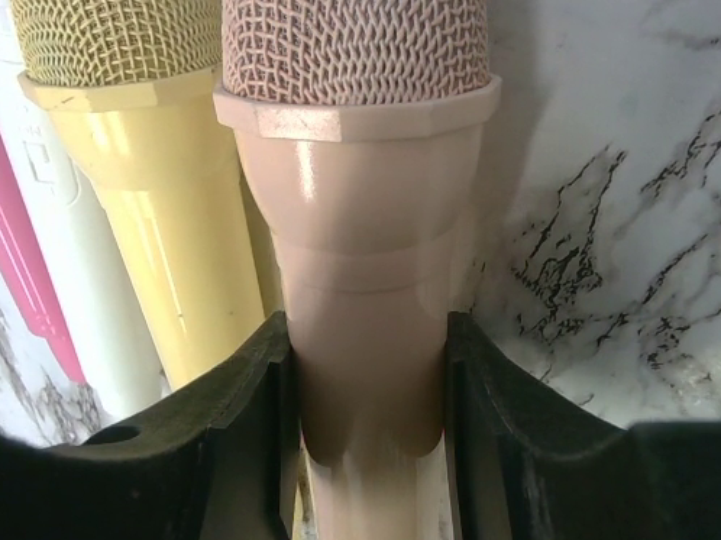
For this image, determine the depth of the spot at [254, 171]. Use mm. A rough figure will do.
93 mm.
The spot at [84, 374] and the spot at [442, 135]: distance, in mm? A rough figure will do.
209 mm.
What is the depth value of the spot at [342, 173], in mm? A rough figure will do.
85 mm.
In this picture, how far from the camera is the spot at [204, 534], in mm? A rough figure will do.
71 mm.
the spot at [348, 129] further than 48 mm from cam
Yes.
